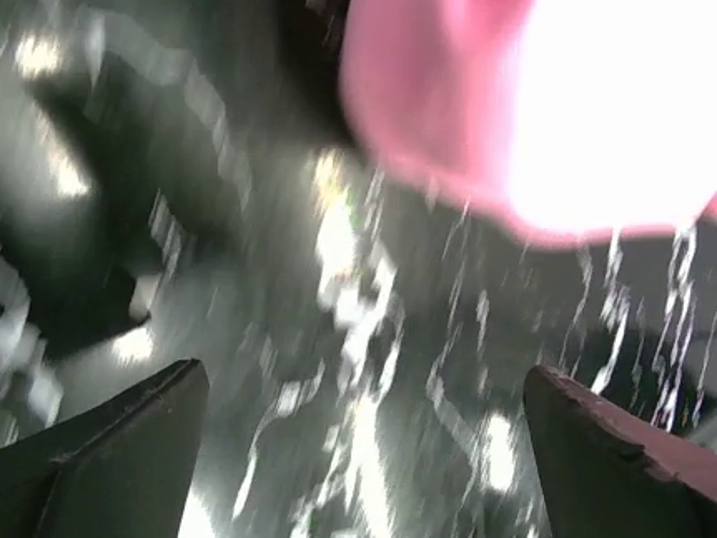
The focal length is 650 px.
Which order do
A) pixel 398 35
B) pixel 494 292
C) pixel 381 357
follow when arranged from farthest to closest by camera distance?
pixel 494 292, pixel 381 357, pixel 398 35

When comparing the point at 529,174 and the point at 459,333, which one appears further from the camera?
the point at 459,333

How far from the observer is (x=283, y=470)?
20.4cm

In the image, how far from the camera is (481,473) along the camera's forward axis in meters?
0.267

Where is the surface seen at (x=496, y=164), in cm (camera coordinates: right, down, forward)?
(2.9, -2.2, 13.9)

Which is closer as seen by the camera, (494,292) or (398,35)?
(398,35)

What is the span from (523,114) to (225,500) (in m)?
0.140

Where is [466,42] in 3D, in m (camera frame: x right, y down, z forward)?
(0.022, -0.045, 0.131)

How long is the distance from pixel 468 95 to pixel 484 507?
0.661 ft

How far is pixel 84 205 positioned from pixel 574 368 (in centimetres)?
21.6

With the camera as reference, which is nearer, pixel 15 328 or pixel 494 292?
pixel 15 328

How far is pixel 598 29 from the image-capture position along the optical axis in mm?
141

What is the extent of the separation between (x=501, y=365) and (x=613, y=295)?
0.069 meters

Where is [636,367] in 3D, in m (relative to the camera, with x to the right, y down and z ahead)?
(0.137, 0.048, 0.314)

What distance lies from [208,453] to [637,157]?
0.141 meters

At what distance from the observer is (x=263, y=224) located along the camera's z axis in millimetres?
174

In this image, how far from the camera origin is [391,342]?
214 mm

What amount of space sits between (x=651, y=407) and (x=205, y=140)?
0.284m

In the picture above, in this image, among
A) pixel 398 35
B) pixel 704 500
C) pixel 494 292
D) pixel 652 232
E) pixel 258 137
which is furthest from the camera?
pixel 652 232

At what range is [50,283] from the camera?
0.483 feet

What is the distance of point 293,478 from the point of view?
20.7cm

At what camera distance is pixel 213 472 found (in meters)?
0.189

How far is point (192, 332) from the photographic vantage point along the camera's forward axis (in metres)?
0.171
